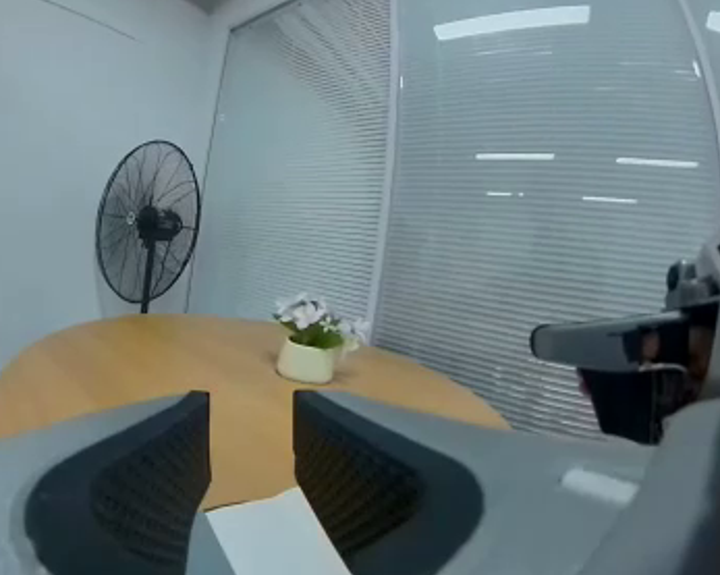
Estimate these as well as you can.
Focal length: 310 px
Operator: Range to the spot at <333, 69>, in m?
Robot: approx. 1.22 metres
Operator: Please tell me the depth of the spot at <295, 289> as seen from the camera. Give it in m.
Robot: approx. 1.30 metres
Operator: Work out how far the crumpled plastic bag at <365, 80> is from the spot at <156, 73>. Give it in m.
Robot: can't see any crumpled plastic bag
